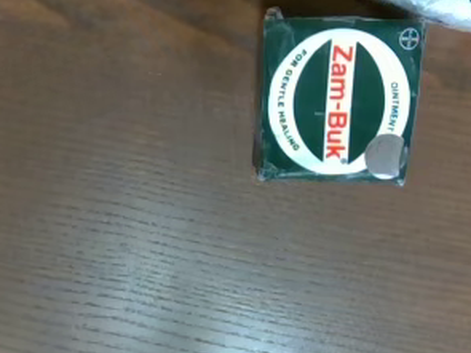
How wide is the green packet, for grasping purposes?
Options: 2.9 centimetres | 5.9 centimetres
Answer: 5.9 centimetres
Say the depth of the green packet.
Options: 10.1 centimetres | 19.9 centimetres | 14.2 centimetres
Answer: 19.9 centimetres
